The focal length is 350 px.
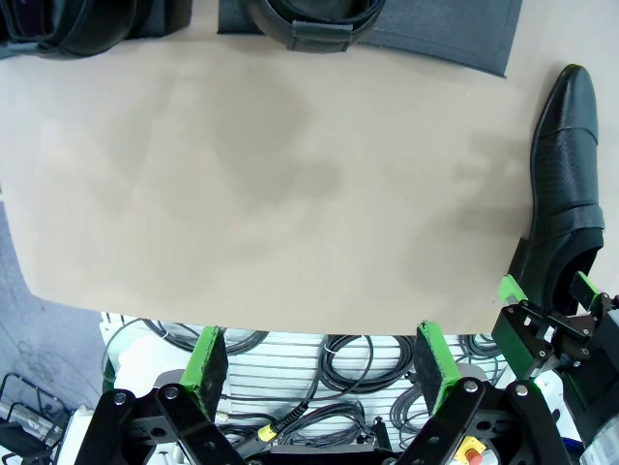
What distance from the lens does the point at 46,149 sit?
0.280m

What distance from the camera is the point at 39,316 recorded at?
4.776ft

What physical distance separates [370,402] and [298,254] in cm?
48.2

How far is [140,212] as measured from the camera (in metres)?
0.316

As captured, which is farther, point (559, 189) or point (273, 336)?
point (273, 336)

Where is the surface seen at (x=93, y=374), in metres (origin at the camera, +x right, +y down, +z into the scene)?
(-1.268, 0.824, 1.665)

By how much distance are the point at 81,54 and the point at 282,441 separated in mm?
731

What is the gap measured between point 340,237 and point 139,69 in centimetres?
24.6

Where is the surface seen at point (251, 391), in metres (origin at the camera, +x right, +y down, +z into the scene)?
(-0.111, 0.307, 0.629)

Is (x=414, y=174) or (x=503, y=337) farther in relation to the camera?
(x=414, y=174)

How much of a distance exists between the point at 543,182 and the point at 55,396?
8.856 feet

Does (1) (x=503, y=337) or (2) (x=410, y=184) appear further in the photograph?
(2) (x=410, y=184)

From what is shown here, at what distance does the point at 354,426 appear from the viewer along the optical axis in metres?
0.698

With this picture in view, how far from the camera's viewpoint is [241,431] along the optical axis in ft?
2.225

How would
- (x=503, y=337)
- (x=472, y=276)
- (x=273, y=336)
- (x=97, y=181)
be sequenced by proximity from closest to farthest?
(x=503, y=337) < (x=97, y=181) < (x=472, y=276) < (x=273, y=336)

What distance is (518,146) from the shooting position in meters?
0.303

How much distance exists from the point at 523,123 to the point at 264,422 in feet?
2.295

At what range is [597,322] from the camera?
0.206 m

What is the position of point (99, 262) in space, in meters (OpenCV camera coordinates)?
(-0.232, 0.031, 0.338)

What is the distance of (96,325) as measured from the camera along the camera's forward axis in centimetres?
150.4

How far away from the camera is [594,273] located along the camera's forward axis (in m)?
0.383

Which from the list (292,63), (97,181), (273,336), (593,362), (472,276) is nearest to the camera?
(593,362)

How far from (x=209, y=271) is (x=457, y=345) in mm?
499
